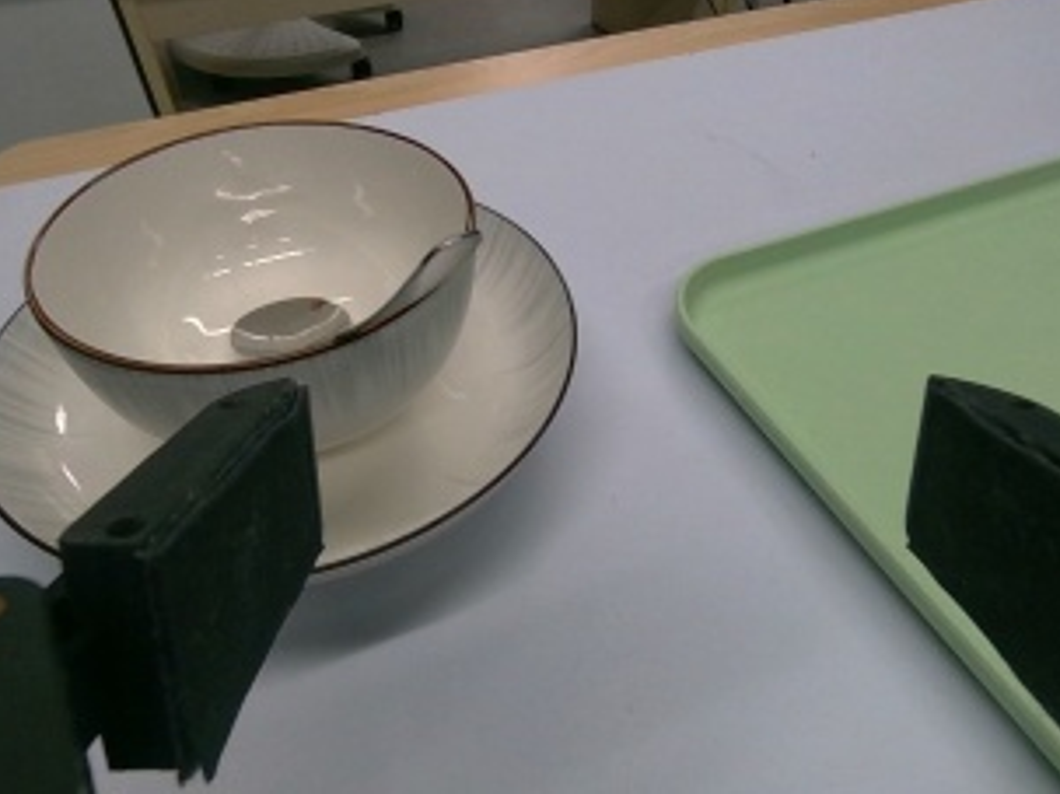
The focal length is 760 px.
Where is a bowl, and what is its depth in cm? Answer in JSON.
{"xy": [271, 211], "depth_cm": 24.0}
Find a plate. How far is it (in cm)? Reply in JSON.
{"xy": [54, 445], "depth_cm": 21.5}
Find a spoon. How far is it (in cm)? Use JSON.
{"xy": [302, 323], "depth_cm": 23.7}
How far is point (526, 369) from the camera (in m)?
0.244
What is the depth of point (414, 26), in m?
1.943
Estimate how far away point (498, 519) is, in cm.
22.0
